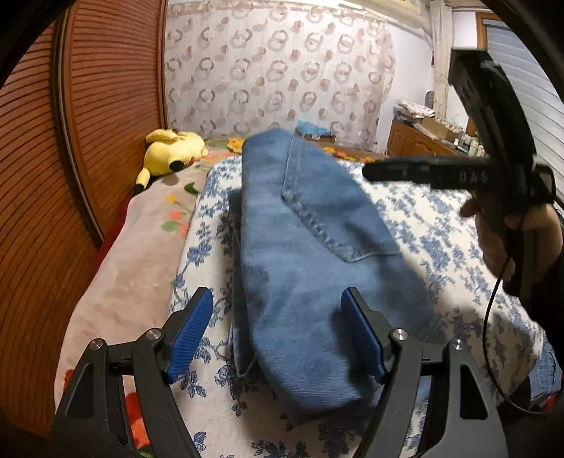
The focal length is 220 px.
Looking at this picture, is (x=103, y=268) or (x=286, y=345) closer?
(x=286, y=345)

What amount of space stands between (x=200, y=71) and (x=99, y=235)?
5.537ft

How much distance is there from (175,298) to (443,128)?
6.781 feet

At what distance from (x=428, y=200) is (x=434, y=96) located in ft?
6.80

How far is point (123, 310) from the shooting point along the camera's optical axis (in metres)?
0.37

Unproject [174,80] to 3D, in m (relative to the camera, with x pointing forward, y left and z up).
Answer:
(1.413, 0.910, 1.391)

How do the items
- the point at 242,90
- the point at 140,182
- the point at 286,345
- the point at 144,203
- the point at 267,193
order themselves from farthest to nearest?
the point at 242,90
the point at 140,182
the point at 144,203
the point at 267,193
the point at 286,345

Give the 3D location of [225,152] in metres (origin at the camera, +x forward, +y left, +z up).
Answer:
(1.080, 0.274, 0.449)

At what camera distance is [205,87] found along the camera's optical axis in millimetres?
1514

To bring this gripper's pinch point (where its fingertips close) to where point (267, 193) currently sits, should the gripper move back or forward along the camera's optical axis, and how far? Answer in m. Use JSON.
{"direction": "forward", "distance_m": 0.048}

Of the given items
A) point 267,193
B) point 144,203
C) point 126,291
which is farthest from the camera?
point 144,203

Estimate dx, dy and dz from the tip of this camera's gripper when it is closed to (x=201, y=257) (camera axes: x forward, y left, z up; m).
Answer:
(0.072, 0.073, 0.015)

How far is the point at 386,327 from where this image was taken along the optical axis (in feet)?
0.24

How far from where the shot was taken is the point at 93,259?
49.5 centimetres

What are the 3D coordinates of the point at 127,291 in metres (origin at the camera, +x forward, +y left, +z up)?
(0.409, 0.346, -0.126)

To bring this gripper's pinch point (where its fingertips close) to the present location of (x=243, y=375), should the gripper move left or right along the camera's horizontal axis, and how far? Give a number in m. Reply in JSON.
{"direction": "left", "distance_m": 0.022}

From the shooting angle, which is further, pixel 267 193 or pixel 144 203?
pixel 144 203

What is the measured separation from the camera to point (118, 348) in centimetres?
6.2

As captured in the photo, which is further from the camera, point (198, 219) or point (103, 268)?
point (103, 268)

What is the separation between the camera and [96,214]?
0.48 m

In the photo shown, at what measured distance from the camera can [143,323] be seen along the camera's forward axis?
36.1cm

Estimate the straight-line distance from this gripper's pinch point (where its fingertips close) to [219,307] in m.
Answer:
0.06

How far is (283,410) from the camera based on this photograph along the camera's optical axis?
109 mm

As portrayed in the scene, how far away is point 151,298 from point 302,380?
436mm

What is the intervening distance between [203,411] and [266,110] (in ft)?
6.71

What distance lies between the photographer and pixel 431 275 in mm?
205

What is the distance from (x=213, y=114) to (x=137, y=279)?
5.760 ft
